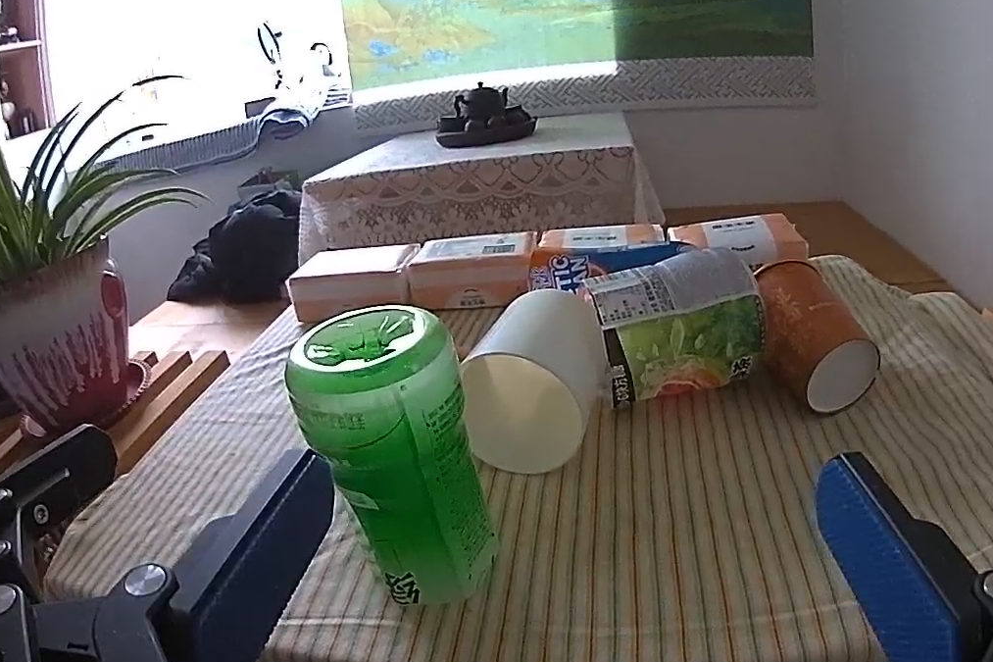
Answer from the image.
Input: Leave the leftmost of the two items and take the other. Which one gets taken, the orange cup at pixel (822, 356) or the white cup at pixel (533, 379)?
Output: The orange cup
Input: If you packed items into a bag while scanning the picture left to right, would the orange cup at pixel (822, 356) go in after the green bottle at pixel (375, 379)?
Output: Yes
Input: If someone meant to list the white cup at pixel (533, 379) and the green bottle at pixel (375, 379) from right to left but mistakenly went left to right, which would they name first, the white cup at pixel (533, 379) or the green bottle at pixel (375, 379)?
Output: The green bottle
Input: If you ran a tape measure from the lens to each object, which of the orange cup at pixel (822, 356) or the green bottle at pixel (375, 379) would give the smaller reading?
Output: The green bottle
